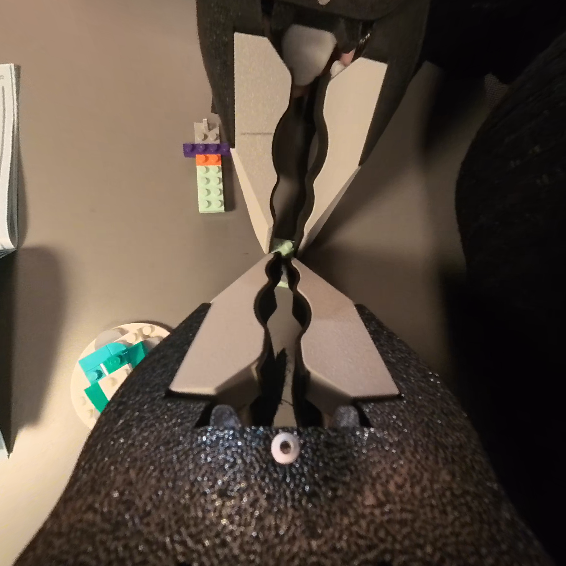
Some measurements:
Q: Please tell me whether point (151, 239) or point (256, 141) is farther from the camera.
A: point (151, 239)
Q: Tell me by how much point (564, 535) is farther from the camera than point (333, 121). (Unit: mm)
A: 20 millimetres
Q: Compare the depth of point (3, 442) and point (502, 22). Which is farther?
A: point (502, 22)
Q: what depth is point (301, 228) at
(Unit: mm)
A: 142 millimetres
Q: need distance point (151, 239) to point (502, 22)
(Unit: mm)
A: 280 millimetres
